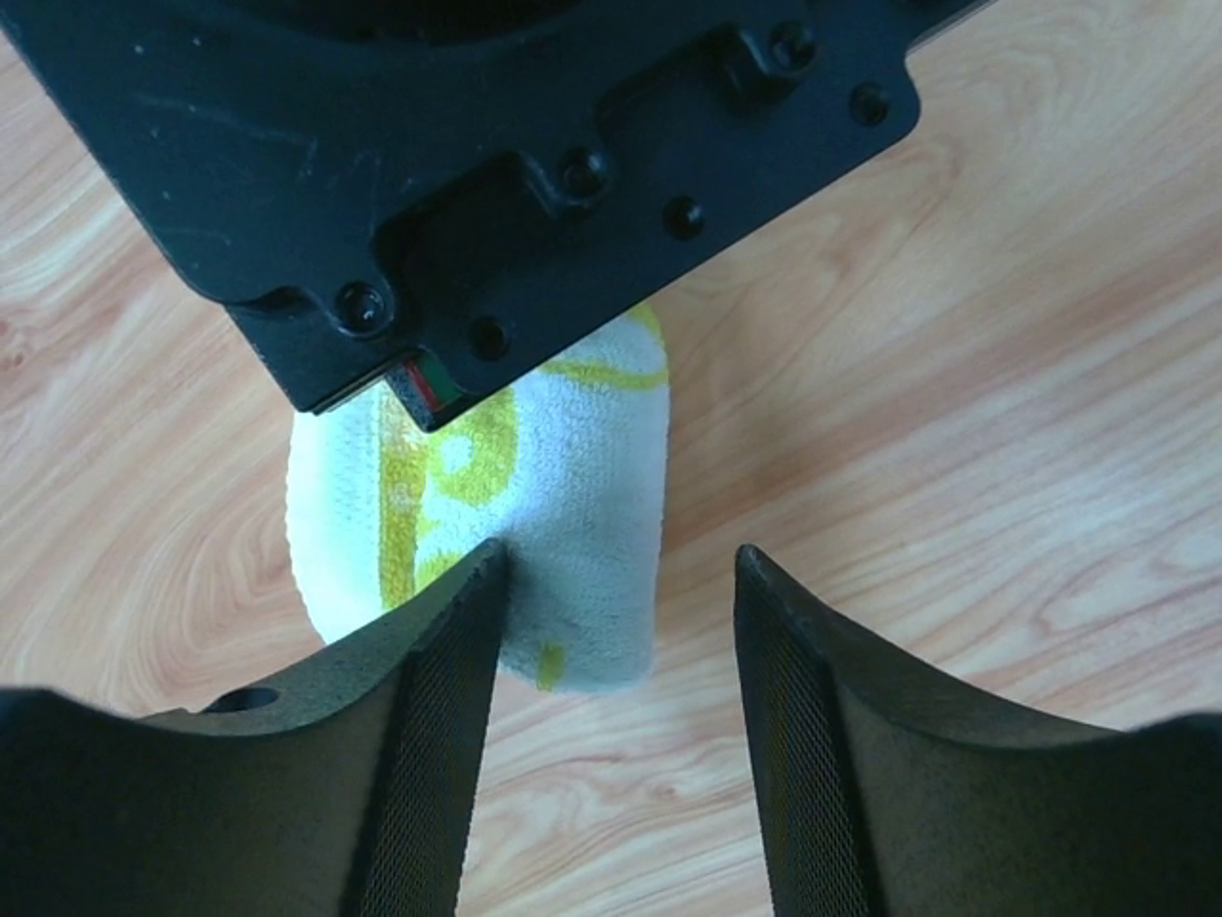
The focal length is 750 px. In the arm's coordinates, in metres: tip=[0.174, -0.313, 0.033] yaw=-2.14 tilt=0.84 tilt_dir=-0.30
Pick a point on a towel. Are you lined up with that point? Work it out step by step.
Towel: at (548, 469)
Where the gripper would land if lowered straight down: (618, 566)
Offset right in the picture ≈ -0.010 m
Offset up in the picture ≈ 0.020 m
Picture right, in the arm's axes = (cos(yaw), sin(yaw)) = (cos(-2.14), sin(-2.14)) = (-0.539, -0.842)
Picture up, in the arm's axes = (-sin(yaw), cos(yaw)) = (0.842, -0.539)
Move = offset right × picture right + offset up × picture up = -0.010 × (-0.539, -0.842) + 0.020 × (0.842, -0.539) = (0.022, -0.002) m
Target = tip + move = (0.174, -0.313) + (0.022, -0.002) = (0.196, -0.315) m
Distance to move = √(0.022² + (-0.002)²) = 0.022 m
Lined up (within 0.02 m)? 0.022 ≥ 0.02, so no
